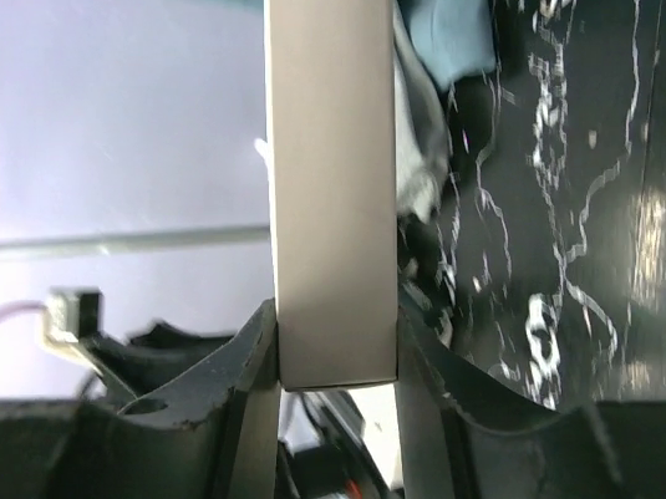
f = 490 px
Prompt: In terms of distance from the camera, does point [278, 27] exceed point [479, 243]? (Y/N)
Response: N

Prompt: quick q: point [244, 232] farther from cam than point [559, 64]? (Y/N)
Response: Y

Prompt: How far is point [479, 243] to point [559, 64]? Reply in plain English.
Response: Roughly 11.9 centimeters in a straight line.

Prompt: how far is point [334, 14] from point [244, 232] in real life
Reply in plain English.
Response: About 55.4 centimeters, straight-line.

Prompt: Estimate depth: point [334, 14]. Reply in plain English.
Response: The camera is 12.1 centimeters from point [334, 14].

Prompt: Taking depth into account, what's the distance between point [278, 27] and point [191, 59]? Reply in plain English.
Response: approx 67.4 centimeters

